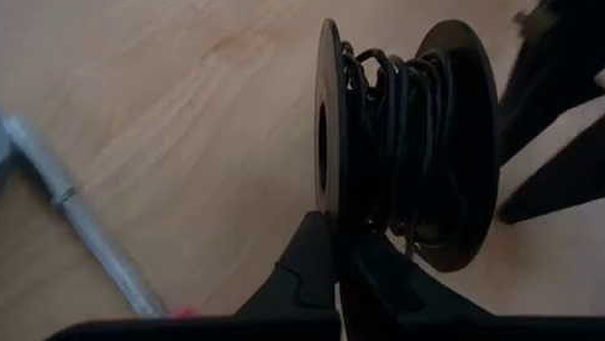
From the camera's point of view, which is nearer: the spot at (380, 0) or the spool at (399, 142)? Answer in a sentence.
I'd say the spool at (399, 142).

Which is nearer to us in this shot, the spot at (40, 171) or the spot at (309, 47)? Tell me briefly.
The spot at (40, 171), it seems.

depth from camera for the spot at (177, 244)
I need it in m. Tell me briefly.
Close to 0.141 metres.

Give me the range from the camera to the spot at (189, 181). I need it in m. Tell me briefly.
Maybe 0.152 metres.

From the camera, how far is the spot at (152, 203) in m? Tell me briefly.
0.144 metres.

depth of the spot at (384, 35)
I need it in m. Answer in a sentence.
I'd estimate 0.226 metres.

